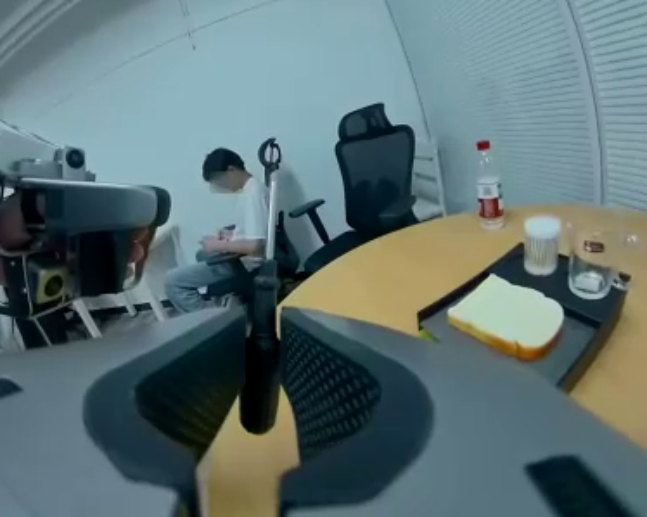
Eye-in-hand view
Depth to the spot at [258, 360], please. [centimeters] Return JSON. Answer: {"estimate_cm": 11.4}
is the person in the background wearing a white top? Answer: yes, they are
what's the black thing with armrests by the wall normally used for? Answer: sitting on
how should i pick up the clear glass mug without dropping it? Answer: grip it gently but firmly by the handle or around the body, since glass can break.
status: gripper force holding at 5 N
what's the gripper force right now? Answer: 5 N
